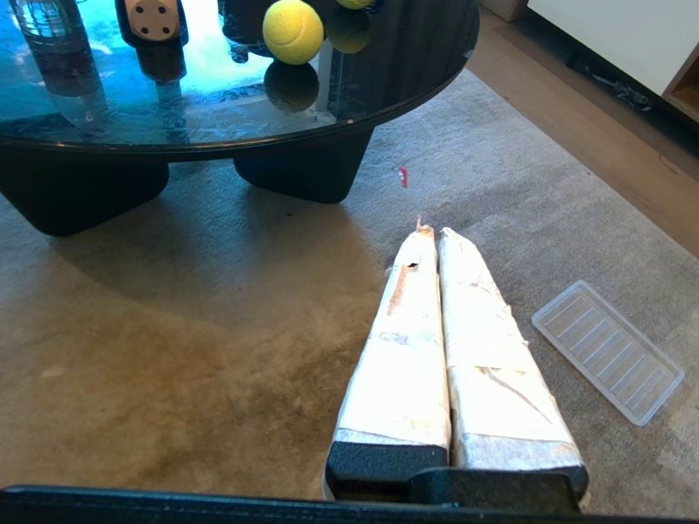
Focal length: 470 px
The additional distance from the camera to point (5, 234), beyond point (49, 356), is 5.0 in.
Of point (472, 126) and point (543, 258), the camera is closer to point (543, 258).
The depth of point (124, 472) is 26.0 in.
Seen from the camera, point (518, 158) lies at a depth of 48.5 in.
The z-distance from the camera to point (432, 120) is 50.5 in.
